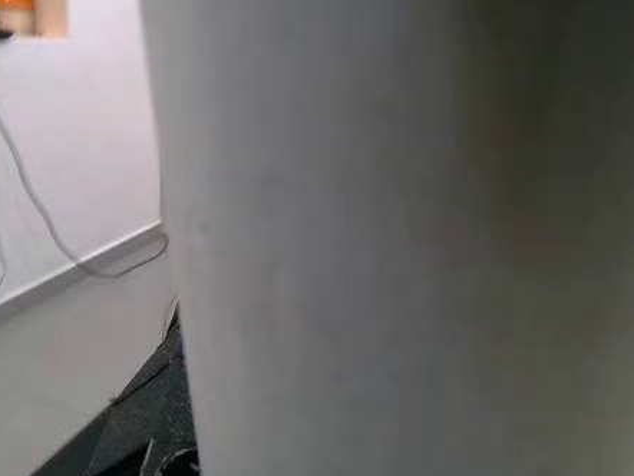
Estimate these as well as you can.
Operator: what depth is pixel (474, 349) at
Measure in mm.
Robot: 52
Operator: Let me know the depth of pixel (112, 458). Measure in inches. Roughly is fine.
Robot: 3
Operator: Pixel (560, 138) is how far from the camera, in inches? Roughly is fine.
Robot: 2
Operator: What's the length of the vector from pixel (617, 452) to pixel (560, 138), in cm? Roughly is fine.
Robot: 3
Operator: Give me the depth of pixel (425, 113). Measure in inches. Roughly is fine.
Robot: 2
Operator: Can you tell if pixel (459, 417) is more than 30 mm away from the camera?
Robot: Yes
